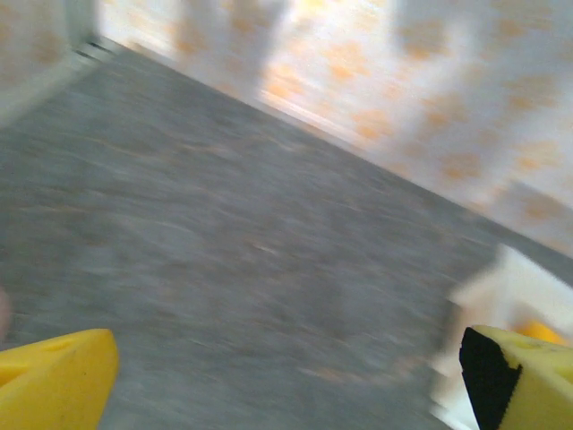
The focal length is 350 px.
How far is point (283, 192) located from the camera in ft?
1.361

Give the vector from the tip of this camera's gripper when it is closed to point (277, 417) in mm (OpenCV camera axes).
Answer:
(-4, 119, 173)

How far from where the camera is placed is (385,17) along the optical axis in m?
0.400

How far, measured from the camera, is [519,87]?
0.415 m

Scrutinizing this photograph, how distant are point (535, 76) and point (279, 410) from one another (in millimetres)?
448

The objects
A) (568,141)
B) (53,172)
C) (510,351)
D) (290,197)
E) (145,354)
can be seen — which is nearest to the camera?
(510,351)

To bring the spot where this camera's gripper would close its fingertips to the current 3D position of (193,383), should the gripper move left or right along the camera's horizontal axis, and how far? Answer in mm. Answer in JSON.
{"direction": "left", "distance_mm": 67}

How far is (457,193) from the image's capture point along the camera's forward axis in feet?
1.731

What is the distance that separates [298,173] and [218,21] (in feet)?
0.731

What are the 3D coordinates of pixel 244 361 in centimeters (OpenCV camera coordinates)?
(-3.0, 11.8, 28.4)

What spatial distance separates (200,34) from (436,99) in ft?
1.063

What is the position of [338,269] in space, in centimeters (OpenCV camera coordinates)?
(6.0, 5.6, 37.2)

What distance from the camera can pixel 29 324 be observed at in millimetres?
251

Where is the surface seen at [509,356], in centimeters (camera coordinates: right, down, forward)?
(4.7, 2.9, 7.2)

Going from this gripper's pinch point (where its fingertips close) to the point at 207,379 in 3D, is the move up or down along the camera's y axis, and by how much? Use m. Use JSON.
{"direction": "down", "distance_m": 0.090}

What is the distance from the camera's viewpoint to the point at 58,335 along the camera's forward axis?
252 millimetres

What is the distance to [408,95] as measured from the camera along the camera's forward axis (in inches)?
17.92

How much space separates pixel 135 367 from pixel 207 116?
0.310m

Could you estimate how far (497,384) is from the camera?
7.6cm

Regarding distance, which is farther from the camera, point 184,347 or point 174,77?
point 174,77

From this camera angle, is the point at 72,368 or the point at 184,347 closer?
the point at 72,368

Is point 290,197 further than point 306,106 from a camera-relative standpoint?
No

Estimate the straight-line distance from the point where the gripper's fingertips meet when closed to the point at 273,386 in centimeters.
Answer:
21.2

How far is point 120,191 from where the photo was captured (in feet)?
1.125

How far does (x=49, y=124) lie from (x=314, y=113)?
329mm

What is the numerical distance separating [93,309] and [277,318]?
150 millimetres

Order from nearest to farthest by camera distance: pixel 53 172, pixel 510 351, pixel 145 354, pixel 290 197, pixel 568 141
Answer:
pixel 510 351
pixel 145 354
pixel 53 172
pixel 290 197
pixel 568 141
